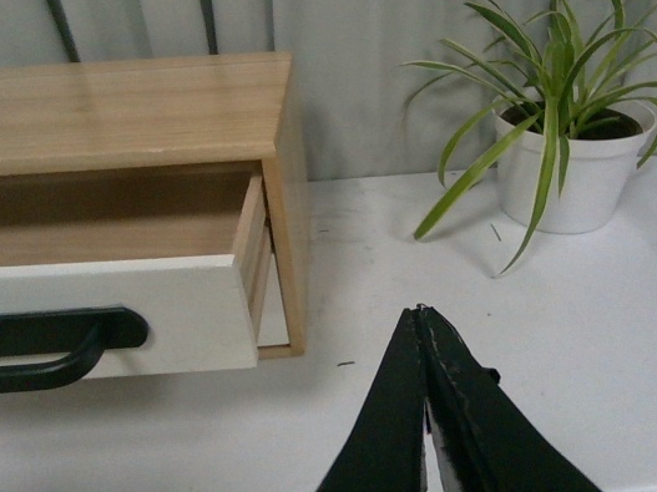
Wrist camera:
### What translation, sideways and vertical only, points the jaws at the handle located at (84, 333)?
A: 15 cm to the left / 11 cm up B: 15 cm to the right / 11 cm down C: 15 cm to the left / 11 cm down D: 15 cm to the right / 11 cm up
C

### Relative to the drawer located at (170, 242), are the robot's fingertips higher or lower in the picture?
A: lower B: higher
A

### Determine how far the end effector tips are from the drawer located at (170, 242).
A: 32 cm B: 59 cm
A

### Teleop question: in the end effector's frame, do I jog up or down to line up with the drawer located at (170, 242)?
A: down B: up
A

